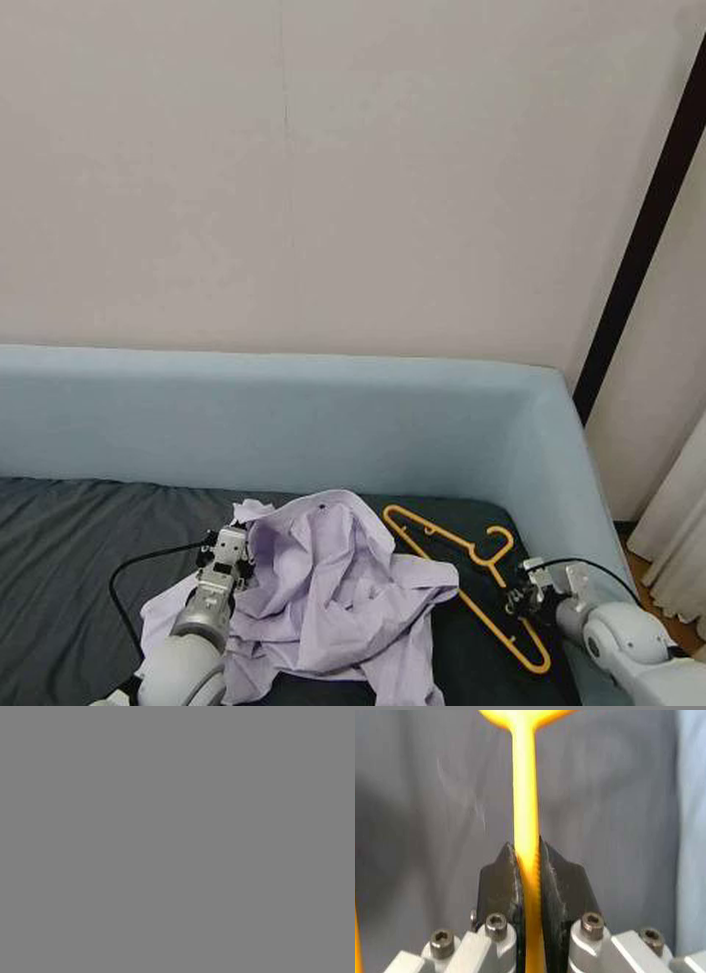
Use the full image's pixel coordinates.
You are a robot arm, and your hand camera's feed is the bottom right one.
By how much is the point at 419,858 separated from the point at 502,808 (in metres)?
0.072

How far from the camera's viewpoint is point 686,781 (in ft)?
0.833

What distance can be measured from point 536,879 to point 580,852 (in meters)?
0.132

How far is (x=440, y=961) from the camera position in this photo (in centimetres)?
8.0

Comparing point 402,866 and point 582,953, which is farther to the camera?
point 402,866

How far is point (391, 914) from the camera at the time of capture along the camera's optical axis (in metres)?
0.180

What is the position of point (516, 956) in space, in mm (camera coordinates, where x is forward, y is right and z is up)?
(85, -5, -28)

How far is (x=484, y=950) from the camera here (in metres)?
0.072

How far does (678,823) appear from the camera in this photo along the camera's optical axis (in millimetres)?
257

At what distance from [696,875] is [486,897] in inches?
6.90

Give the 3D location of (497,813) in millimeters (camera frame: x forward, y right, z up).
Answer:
(219, -27, 17)

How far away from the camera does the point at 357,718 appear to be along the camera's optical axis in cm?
17.2

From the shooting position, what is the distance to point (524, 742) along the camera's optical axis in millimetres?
136

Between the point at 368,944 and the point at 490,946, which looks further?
the point at 368,944

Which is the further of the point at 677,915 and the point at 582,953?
the point at 677,915

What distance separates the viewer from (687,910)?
0.210 m
